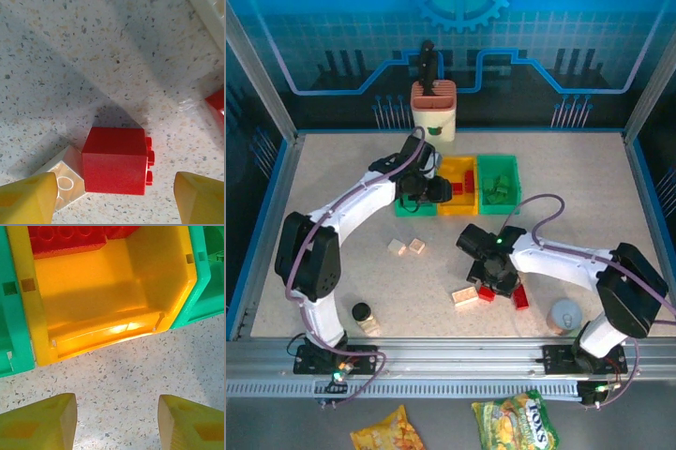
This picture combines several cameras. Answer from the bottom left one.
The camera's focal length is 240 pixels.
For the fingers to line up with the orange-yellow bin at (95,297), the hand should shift 2.0 cm to the left.
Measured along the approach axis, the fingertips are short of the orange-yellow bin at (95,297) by 13.9 cm.
